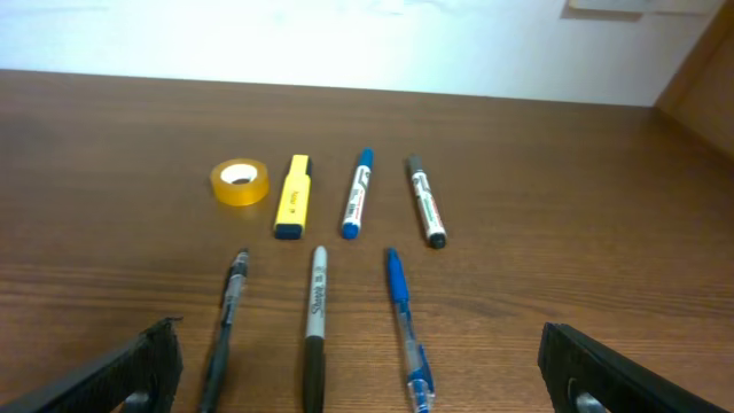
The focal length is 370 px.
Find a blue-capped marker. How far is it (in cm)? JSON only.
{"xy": [358, 194], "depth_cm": 36.3}
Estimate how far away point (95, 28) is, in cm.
52.8
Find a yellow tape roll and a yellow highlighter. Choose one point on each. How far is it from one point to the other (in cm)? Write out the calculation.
Yellow tape roll: at (241, 181), depth ≈ 37.7 cm
Yellow highlighter: at (296, 187), depth ≈ 36.5 cm
Difference in the image plane ≈ 5.8 cm
Depth difference = 37.7 - 36.5 = 1.2 cm
Distance = √(difference in the image plane² + depth difference²) = √(5.8² + 1.2²) = 5.9 cm
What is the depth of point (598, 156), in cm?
49.0
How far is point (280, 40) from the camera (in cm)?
55.0
